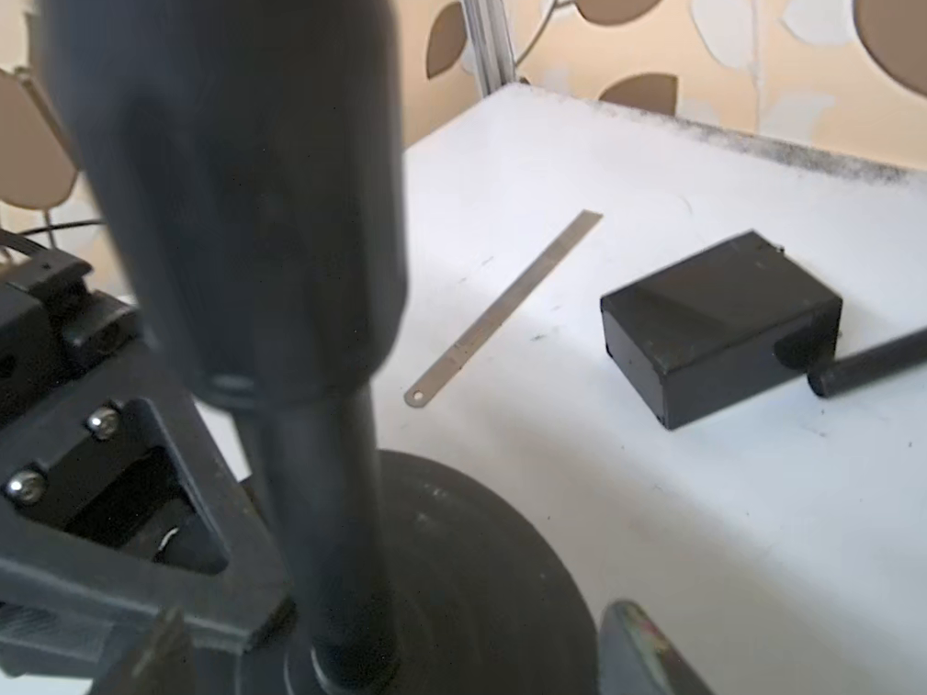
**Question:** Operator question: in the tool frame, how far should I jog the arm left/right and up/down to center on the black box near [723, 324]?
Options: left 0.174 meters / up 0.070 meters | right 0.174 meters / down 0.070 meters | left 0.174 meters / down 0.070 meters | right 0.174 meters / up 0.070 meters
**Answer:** right 0.174 meters / down 0.070 meters

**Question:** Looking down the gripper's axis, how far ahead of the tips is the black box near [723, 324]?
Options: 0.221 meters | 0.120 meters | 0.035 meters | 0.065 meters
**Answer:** 0.221 meters

